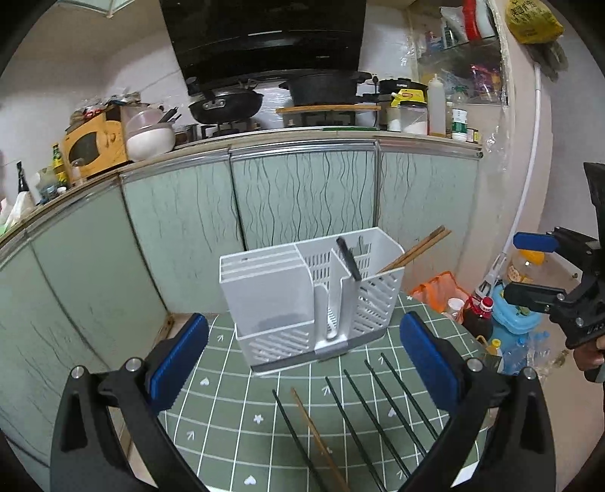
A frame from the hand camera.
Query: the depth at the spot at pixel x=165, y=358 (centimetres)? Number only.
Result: 7.0
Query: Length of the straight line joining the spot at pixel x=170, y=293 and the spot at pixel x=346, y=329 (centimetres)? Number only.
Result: 86.8
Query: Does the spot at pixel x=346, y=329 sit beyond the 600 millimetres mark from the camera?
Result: no
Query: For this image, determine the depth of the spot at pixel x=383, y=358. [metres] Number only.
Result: 0.347
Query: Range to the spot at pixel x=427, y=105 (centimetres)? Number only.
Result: 65.1
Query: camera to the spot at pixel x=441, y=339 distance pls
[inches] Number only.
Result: 3.1
